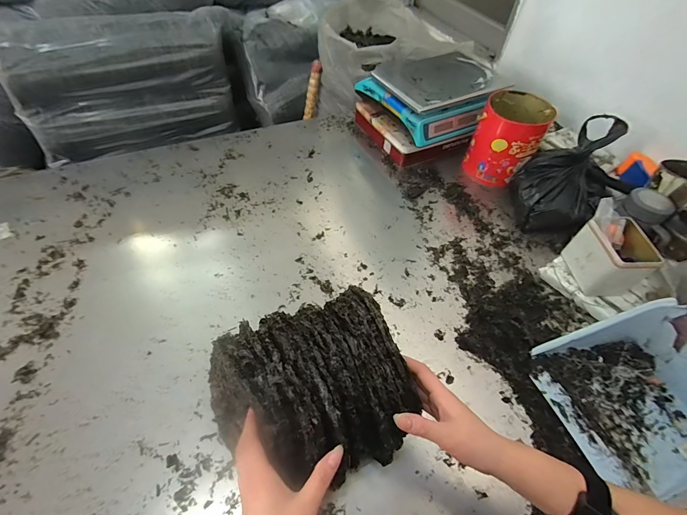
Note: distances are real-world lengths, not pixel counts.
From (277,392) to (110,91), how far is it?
1.346 m

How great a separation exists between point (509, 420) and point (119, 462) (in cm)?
58.5

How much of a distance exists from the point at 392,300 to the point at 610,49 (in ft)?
3.040

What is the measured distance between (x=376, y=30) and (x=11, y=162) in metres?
1.593

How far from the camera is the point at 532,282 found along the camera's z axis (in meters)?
0.697

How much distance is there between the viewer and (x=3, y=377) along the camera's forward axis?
53.3 centimetres

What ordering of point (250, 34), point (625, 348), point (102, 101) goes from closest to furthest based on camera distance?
point (625, 348) < point (102, 101) < point (250, 34)

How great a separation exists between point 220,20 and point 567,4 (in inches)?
44.58

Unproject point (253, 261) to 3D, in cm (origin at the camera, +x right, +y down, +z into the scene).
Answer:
(-19.0, 0.9, 70.4)

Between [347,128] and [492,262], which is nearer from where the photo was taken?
[492,262]

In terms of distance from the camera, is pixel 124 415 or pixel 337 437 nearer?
pixel 337 437

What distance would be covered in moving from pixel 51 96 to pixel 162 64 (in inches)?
14.40

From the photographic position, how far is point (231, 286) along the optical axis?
0.662 metres

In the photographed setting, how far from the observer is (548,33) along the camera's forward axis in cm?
100.6

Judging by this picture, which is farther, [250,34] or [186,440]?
[250,34]

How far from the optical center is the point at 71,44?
1.060 meters

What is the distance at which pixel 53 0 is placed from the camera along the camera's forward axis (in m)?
1.088

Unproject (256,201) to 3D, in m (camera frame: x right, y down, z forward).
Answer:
(-0.211, -0.137, 0.813)

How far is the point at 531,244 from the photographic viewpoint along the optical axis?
0.758m

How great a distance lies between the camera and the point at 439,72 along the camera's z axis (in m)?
0.895

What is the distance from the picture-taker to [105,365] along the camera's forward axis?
1.814 feet

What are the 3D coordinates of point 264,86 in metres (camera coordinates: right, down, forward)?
(-0.328, -0.709, 1.380)

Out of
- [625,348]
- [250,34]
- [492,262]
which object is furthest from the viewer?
[250,34]
